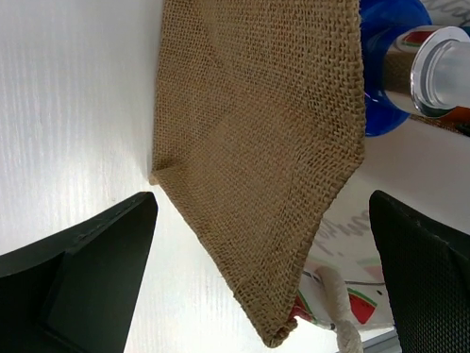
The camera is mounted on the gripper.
### Distance between end-effector fingertips and the blue cap @ (375,117)? Give it in inches. No need to be exact. Number only.
2

